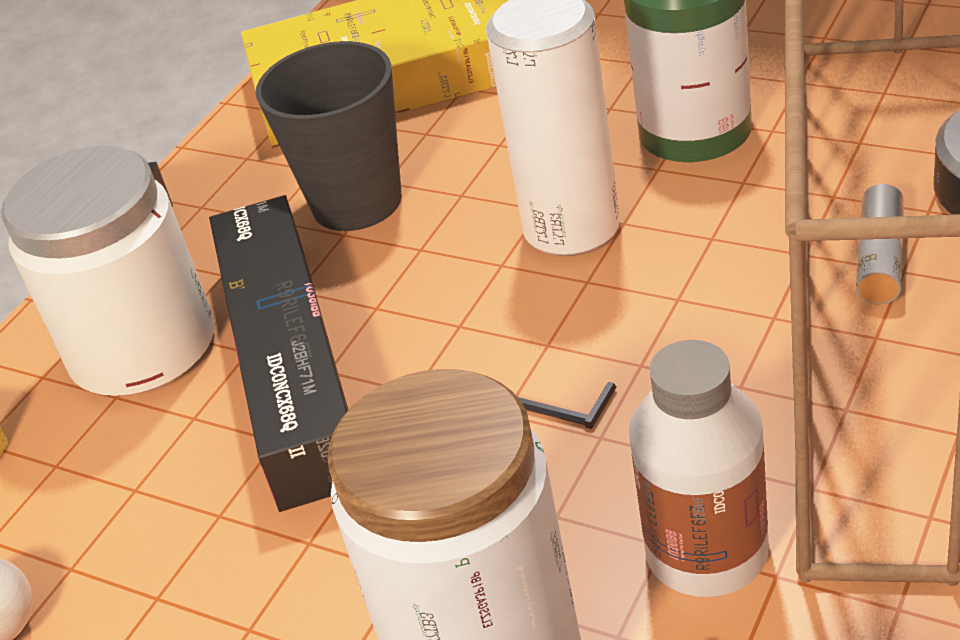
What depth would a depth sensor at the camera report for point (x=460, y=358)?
roughly 73.6 cm

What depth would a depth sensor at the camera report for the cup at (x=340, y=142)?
roughly 78.1 cm

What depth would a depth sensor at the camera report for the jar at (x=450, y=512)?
roughly 46.6 cm

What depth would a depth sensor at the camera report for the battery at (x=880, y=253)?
roughly 71.2 cm

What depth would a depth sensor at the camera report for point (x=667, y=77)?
roughly 79.3 cm

